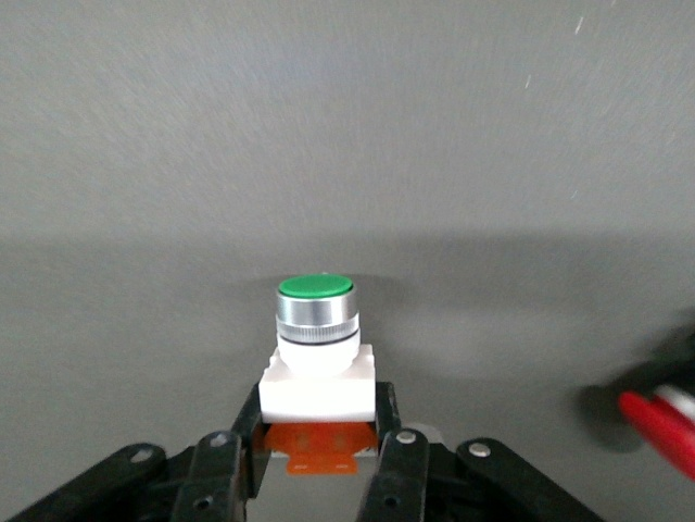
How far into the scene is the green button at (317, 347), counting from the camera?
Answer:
13.6 cm
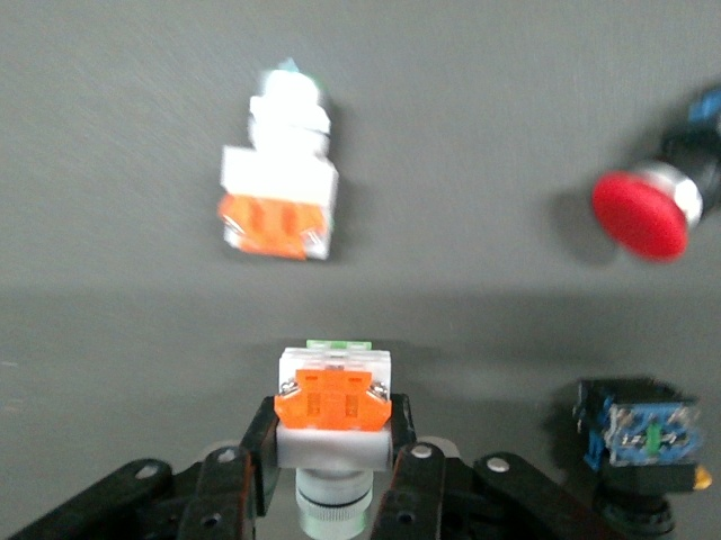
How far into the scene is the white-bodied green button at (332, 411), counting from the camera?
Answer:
13.5 cm
